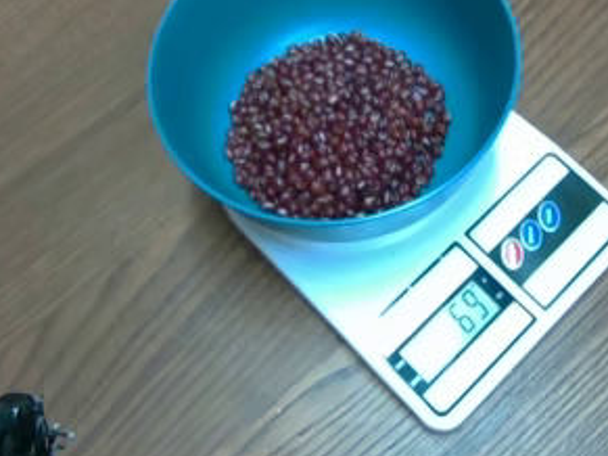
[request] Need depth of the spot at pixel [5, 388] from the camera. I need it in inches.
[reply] Approximately 14.7 in.
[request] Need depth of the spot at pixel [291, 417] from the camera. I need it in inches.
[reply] Approximately 13.5 in.
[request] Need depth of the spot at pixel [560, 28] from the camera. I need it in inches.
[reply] Approximately 15.9 in.
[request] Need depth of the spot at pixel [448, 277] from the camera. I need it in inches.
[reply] Approximately 13.2 in.
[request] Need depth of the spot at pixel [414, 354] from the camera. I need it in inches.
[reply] Approximately 12.8 in.
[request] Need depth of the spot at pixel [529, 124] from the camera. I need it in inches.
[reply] Approximately 14.0 in.
